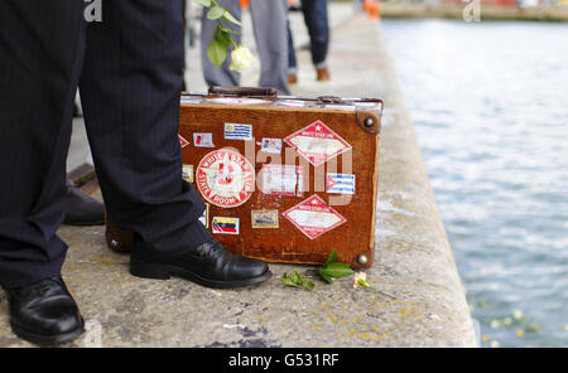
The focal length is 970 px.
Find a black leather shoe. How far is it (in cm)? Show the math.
Position in the image: (205, 267)
Edges: (130, 265), (272, 274)
Size in the image = √((272 − 130)² + (274 − 265)²) = 142 px
Actual size ≈ 28.5 cm
Distance from the camera = focal length × actual size ÷ size in the image = 970 × 28.5 ÷ 142 = 194.7 cm
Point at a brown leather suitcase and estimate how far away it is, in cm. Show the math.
Position in the image: (280, 173)
Edges: (182, 150), (376, 193)
Size in the image = √((376 − 182)² + (193 − 150)²) = 199 px
Actual size ≈ 41.8 cm
Distance from the camera = focal length × actual size ÷ size in the image = 970 × 41.8 ÷ 199 = 203.7 cm
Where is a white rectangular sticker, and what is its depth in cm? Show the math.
Position in the image: (282, 179)
Edges: (261, 177), (302, 182)
Size in the image = √((302 − 261)² + (182 − 177)²) = 41 px
Actual size ≈ 8.5 cm
Distance from the camera = focal length × actual size ÷ size in the image = 970 × 8.5 ÷ 41 = 201.1 cm
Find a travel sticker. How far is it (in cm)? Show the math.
Position in the image: (317, 143)
Edges: (284, 139), (350, 148)
Size in the image = √((350 − 284)² + (148 − 139)²) = 67 px
Actual size ≈ 13.6 cm
Distance from the camera = focal length × actual size ÷ size in the image = 970 × 13.6 ÷ 67 = 196.9 cm
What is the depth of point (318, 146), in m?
1.992
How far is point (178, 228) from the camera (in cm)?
191.6
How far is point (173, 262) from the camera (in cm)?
195.7
